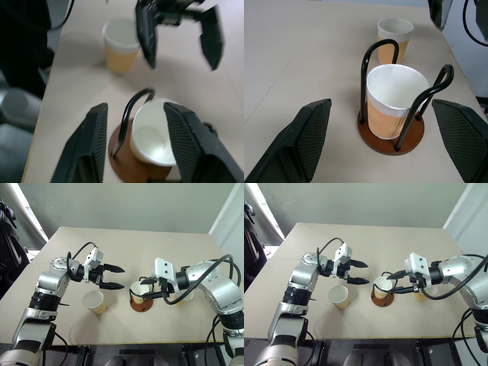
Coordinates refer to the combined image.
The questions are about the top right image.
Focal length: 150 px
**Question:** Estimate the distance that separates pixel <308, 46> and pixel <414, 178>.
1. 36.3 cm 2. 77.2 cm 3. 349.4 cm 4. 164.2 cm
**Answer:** 1

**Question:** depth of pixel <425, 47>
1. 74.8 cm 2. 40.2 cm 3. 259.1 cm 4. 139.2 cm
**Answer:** 2

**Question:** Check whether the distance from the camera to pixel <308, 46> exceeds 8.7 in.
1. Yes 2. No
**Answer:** 1

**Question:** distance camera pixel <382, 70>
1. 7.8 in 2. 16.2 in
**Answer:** 1

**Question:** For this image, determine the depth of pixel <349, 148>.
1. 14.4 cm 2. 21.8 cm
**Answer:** 2

